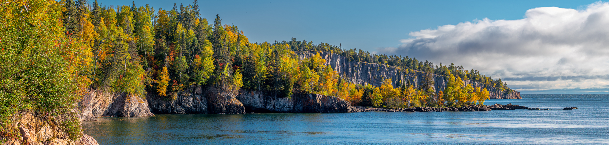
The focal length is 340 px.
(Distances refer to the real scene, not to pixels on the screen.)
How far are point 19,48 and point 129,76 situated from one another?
46574mm

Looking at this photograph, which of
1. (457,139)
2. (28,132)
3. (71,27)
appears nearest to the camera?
(28,132)

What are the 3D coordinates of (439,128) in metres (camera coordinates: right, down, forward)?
(21.13, 8.72, 52.66)

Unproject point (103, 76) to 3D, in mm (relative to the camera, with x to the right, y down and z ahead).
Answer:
(-36303, 745, 60781)

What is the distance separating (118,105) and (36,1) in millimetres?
48873

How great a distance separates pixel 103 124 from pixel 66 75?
104ft

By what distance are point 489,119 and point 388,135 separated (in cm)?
4003

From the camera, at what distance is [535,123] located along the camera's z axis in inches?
2429

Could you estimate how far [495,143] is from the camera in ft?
116

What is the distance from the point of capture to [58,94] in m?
21.4

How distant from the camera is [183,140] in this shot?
36.5 metres

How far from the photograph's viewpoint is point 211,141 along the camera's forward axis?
118ft

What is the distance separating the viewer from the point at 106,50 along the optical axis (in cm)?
6931

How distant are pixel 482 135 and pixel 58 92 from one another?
4384 centimetres

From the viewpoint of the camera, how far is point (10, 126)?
766 inches

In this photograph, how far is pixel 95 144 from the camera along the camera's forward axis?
2764 cm

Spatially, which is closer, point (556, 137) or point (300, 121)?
point (556, 137)

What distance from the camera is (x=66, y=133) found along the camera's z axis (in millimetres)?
24172

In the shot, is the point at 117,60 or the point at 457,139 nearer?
the point at 457,139

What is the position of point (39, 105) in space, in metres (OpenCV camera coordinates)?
(-16.64, 2.04, 21.12)

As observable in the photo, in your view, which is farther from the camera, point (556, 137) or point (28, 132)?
point (556, 137)

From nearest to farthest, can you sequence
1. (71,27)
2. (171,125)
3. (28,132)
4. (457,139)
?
(28,132)
(457,139)
(171,125)
(71,27)

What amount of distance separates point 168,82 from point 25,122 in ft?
187
